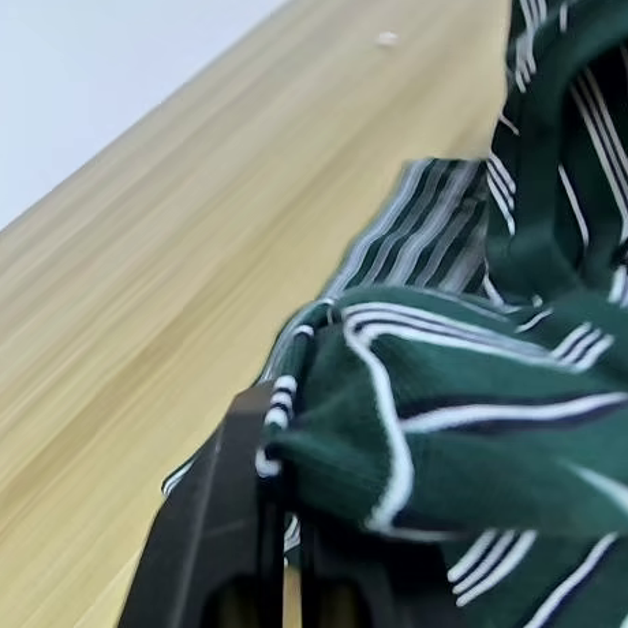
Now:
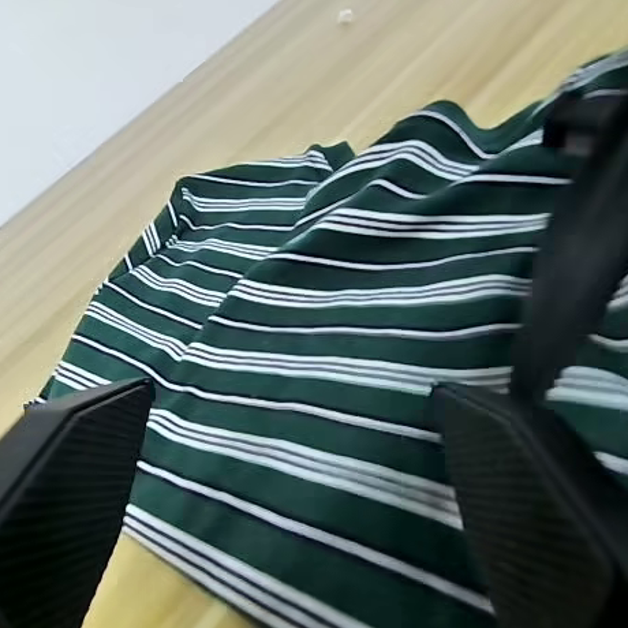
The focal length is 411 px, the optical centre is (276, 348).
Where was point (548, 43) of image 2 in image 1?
out of view
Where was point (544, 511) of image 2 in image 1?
on the gripper
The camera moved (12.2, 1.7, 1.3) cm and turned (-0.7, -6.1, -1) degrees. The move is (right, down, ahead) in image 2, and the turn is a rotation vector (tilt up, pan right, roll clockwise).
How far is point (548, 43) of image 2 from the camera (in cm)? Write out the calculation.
Match in image 1: out of view, so can't triangulate
Estimated depth ≈ 24.7 cm
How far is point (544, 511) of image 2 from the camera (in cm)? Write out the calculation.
Match in image 1: it moves with the camera, so can't triangulate
Estimated depth ≈ 5.7 cm
